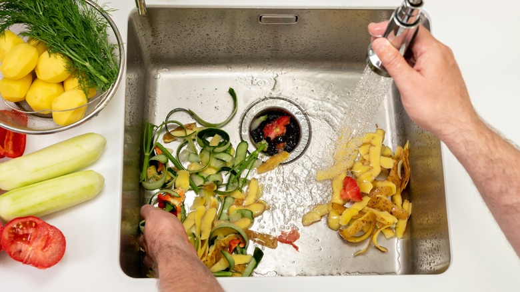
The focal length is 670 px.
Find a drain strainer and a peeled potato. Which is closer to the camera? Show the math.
Drain strainer: pixel (276, 121), depth ≈ 108.4 cm
Peeled potato: pixel (43, 95), depth ≈ 87.8 cm
Compare the depths: 87.8 < 108.4
Closer to the camera: peeled potato
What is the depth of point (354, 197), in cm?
101.7
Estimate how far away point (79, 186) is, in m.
0.873
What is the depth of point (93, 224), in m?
0.887
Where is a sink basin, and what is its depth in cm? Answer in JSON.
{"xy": [299, 87], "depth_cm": 111.9}
